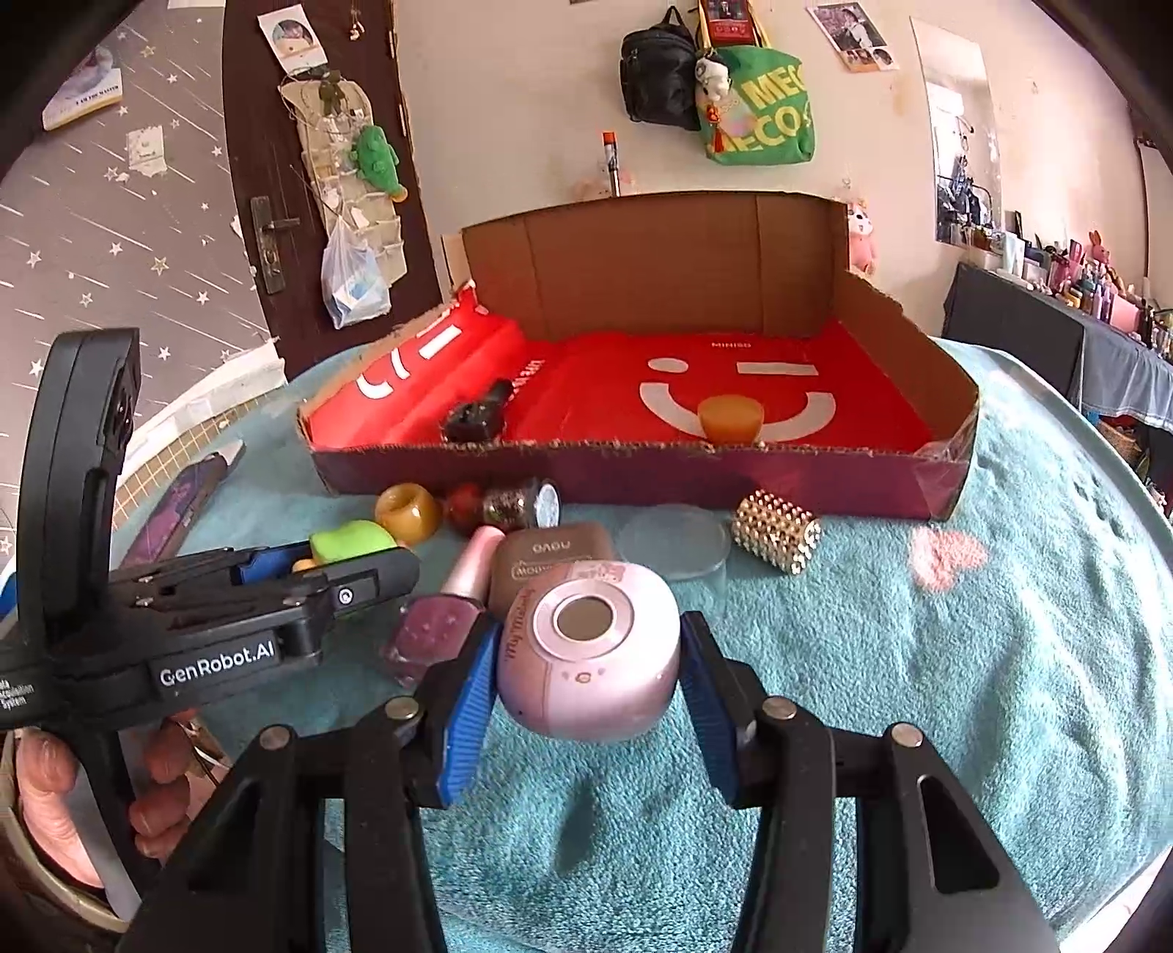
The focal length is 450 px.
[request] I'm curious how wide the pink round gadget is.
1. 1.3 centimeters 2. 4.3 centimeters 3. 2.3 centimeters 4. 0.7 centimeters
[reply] 2. 4.3 centimeters
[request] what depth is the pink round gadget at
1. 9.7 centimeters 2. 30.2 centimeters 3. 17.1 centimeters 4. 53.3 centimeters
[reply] 1. 9.7 centimeters
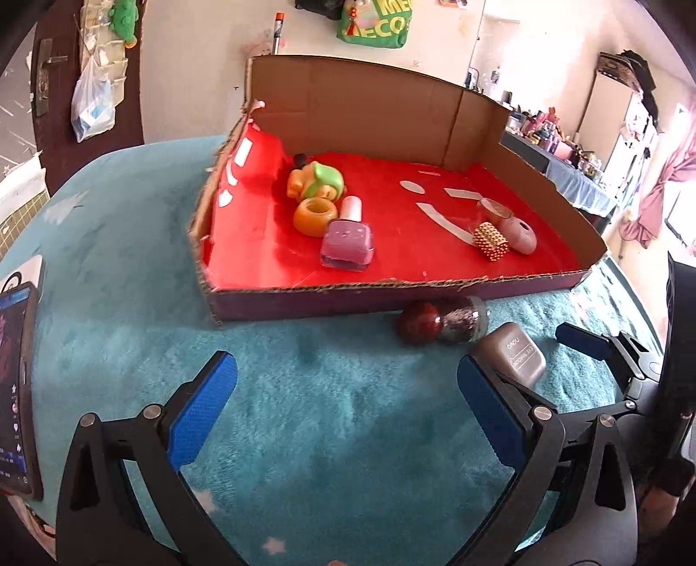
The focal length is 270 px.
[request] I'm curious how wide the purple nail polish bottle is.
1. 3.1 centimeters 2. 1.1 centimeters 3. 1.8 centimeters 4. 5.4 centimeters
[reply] 1. 3.1 centimeters
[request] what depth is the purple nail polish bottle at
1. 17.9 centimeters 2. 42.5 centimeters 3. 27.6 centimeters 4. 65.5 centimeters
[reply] 1. 17.9 centimeters
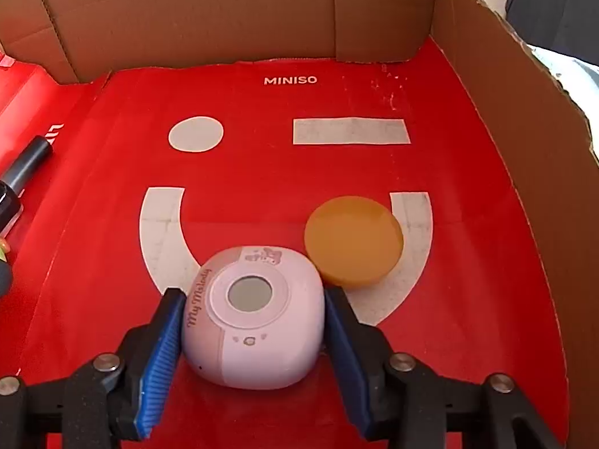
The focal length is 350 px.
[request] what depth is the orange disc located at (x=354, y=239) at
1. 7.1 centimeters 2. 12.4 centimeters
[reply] 2. 12.4 centimeters
